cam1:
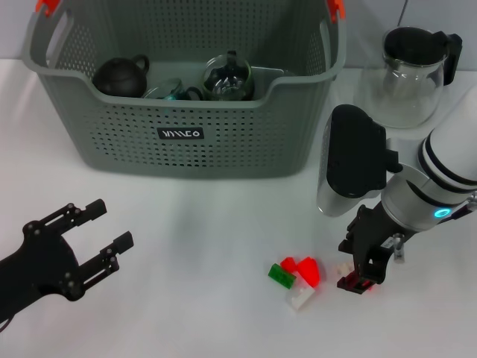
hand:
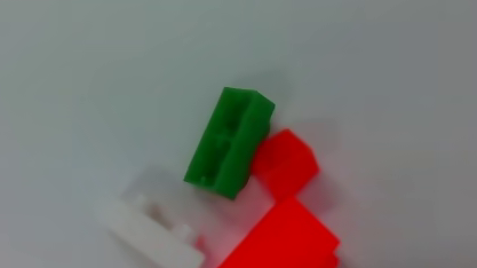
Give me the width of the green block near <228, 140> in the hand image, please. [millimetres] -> Roughly 16 millimetres
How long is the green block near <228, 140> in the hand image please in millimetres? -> Roughly 32 millimetres
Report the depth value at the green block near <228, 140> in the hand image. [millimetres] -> Roughly 204 millimetres
